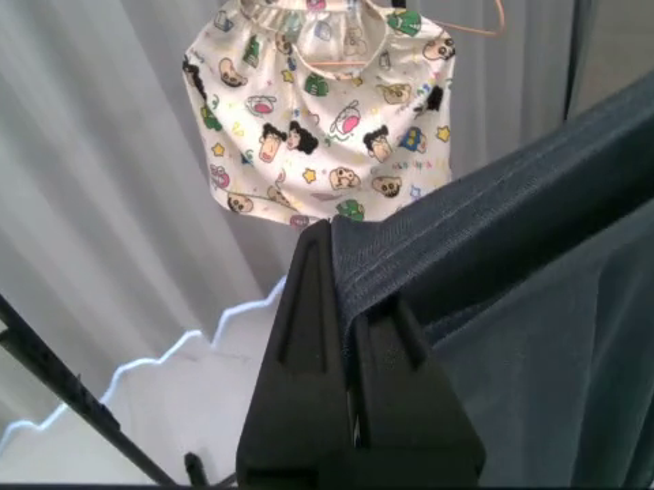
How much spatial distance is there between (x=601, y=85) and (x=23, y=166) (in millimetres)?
1719

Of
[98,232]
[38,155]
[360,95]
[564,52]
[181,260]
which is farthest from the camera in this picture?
[564,52]

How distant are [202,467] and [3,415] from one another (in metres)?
0.71

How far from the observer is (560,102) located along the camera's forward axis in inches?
68.82

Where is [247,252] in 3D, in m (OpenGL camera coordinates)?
(-0.270, -0.026, -1.475)

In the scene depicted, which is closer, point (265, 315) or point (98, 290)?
point (98, 290)

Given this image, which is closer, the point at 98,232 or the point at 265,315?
the point at 98,232

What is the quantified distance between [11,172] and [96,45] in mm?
370

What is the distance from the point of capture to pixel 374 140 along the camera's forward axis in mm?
649

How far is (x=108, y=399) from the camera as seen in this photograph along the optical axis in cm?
137.6

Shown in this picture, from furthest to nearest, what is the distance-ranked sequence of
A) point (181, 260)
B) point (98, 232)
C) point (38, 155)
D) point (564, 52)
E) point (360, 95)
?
1. point (564, 52)
2. point (181, 260)
3. point (98, 232)
4. point (38, 155)
5. point (360, 95)

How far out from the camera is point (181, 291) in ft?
4.64

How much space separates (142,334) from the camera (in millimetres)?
1413

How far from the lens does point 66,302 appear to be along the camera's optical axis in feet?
4.10

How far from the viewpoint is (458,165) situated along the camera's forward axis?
5.670ft

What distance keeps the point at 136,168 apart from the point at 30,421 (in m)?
0.91

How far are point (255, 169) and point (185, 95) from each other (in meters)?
0.54

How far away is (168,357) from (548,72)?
5.720ft

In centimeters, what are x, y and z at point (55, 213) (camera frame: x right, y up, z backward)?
(-71.7, 8.4, -111.2)

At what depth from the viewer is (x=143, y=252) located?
128.9cm

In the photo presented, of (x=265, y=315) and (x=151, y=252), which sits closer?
(x=151, y=252)

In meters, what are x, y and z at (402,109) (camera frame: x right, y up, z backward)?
(0.103, 0.187, -0.623)

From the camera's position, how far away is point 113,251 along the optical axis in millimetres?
1243
